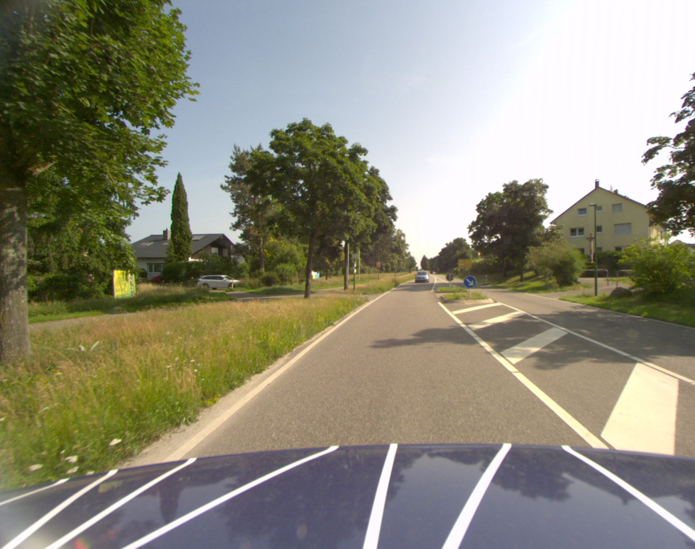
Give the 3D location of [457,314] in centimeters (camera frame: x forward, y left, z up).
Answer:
(1185, -412, -147)

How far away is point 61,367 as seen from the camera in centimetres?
588

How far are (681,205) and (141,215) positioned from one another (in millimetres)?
14535

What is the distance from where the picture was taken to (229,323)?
8455 mm

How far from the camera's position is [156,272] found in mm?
48763

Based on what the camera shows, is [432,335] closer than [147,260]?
Yes

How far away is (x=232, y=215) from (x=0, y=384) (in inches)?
1551

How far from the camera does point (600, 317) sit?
1029cm

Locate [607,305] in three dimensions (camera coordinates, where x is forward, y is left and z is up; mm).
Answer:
(12810, -11092, -1318)

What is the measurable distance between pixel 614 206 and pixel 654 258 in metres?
32.9

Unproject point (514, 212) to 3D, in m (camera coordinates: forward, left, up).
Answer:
(27.63, -14.77, 5.48)

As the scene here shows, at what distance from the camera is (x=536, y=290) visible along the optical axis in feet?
75.5

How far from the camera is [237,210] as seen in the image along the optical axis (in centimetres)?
4229

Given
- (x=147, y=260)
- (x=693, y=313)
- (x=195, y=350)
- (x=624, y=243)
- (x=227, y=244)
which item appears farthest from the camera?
(x=227, y=244)

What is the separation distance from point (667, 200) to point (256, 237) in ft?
116

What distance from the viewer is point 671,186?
9132 millimetres

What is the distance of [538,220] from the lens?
27846mm

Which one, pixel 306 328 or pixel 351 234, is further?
pixel 351 234

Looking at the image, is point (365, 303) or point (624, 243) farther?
point (624, 243)

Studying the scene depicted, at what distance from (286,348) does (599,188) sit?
4671cm

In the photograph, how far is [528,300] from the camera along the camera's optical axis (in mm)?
16217

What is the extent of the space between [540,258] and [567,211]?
79.0 ft

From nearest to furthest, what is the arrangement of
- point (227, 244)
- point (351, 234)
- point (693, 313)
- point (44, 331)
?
1. point (44, 331)
2. point (693, 313)
3. point (351, 234)
4. point (227, 244)
